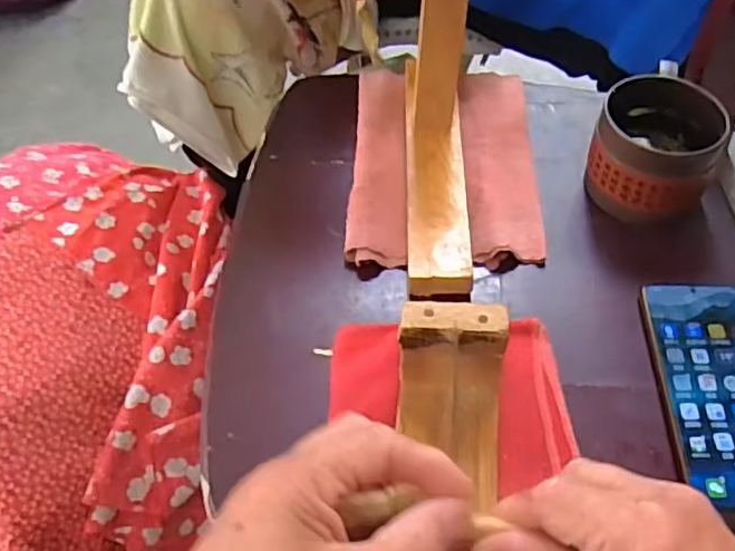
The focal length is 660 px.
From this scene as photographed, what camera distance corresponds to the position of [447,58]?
1.629 feet

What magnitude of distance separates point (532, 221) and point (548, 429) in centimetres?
17.1

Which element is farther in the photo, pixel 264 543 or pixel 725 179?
pixel 725 179

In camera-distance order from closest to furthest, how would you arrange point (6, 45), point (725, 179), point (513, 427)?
point (513, 427), point (725, 179), point (6, 45)

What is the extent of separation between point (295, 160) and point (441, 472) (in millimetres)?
348

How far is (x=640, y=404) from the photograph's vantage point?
0.416 metres

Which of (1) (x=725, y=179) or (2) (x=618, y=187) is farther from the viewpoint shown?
(1) (x=725, y=179)

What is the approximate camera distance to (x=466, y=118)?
1.949 feet

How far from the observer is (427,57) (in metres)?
0.502

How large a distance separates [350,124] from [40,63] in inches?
44.20

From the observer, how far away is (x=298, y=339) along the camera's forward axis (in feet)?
1.508

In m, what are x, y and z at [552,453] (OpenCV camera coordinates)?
(0.113, 0.108, 0.394)

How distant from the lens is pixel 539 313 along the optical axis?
0.467 metres

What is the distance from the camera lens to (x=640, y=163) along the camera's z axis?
46.9cm

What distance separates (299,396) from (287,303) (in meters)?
0.069

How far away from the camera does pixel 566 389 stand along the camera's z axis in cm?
42.8

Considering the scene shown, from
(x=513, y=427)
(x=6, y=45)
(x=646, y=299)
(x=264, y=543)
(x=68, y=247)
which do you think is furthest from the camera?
(x=6, y=45)

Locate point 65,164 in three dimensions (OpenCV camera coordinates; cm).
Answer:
(-36.5, -13.7, 86.5)

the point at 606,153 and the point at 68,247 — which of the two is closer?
the point at 606,153

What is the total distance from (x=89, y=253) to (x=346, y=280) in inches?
15.96

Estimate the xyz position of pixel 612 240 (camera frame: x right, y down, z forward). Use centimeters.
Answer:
(19.4, -2.7, 50.2)

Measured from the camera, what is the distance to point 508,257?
1.599 ft

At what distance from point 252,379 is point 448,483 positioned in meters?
0.203
